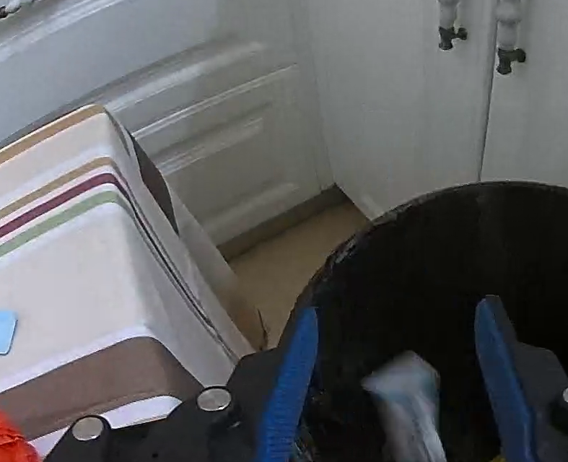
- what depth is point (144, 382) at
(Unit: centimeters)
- ~15.6 centimeters
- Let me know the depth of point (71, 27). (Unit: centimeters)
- ~53.7 centimeters
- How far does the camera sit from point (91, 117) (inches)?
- ~12.8 inches
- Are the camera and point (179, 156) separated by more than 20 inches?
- yes
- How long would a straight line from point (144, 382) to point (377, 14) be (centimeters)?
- ~51.1 centimeters
